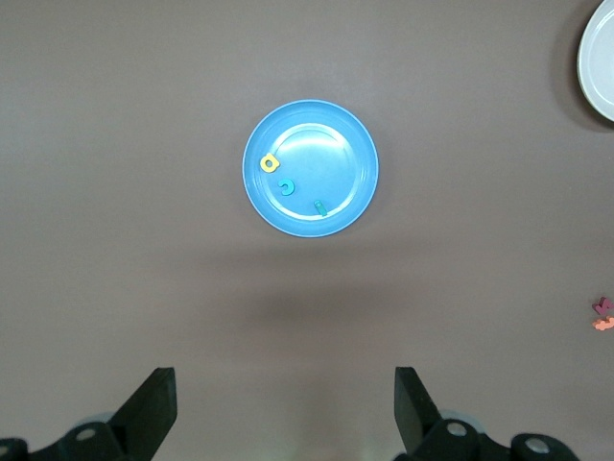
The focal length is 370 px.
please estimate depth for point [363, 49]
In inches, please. Estimated at 20.9 inches.
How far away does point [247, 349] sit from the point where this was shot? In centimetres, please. 62.2 centimetres from the camera.
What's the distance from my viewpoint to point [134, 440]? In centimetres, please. Maybe 11.6 centimetres.
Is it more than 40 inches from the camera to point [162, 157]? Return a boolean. false
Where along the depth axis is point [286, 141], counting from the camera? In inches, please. Approximately 21.7 inches.
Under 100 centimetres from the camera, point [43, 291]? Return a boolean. true
